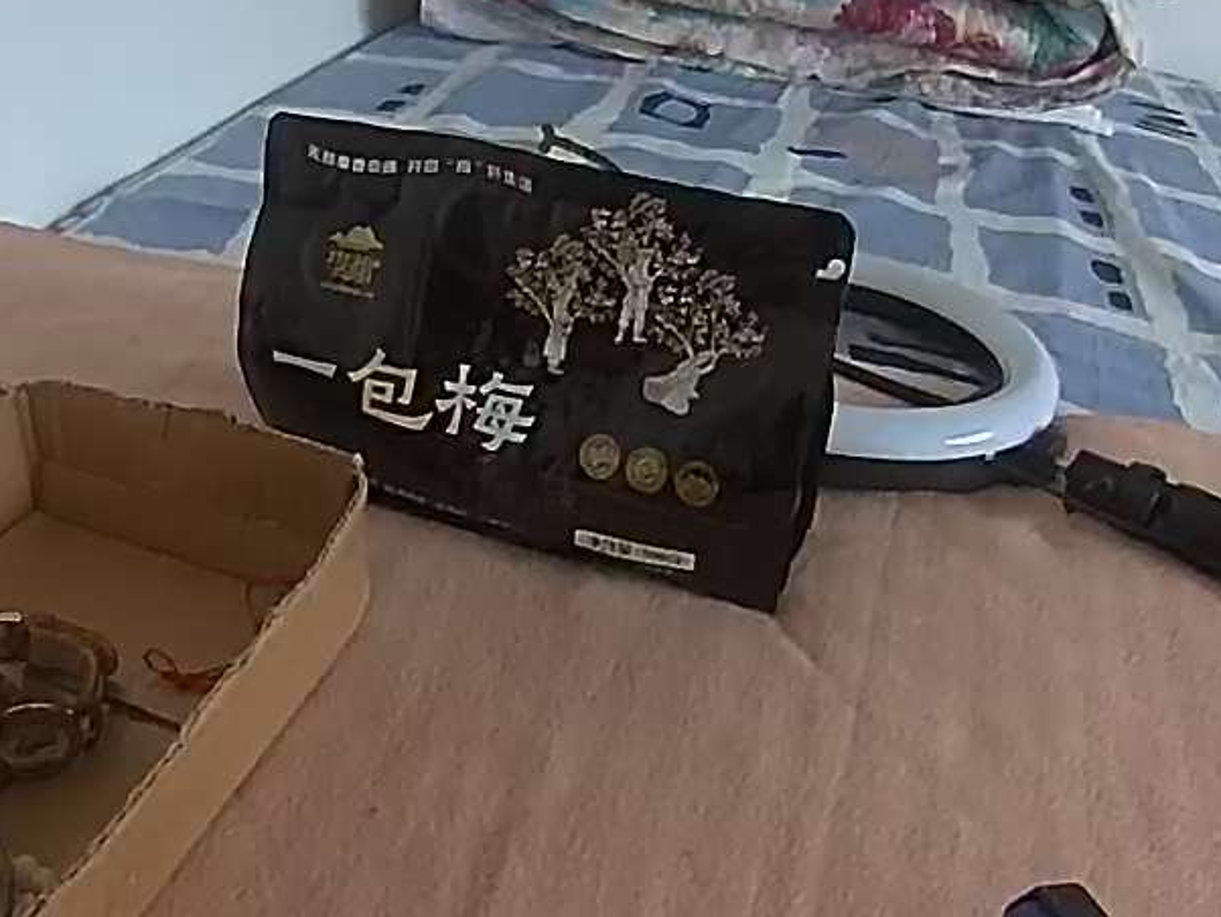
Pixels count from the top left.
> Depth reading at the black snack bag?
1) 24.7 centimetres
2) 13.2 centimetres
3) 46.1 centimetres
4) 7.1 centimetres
3
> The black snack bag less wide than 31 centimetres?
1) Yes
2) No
1
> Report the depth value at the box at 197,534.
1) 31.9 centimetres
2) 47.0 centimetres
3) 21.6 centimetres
2
